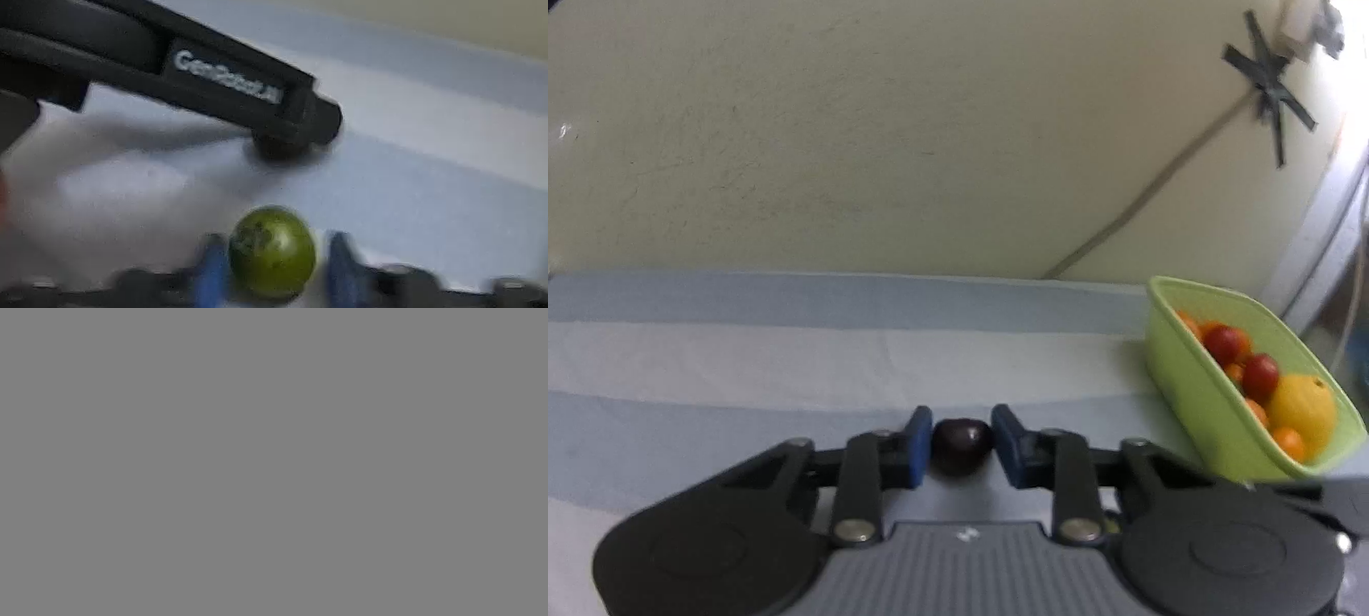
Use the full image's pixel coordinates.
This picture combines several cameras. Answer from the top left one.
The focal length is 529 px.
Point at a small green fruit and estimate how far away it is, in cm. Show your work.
Pixel: (272, 253)
Edges: (268, 206), (279, 302)
Span in pixels = √((279 − 268)² + (302 − 206)²) = 97 px
Actual span ≈ 2.8 cm
Distance = focal length × actual span / span in pixels = 529 × 2.8 / 97 = 15.3 cm
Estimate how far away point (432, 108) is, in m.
0.24
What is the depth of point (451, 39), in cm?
32.0
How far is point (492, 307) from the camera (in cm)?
8.3
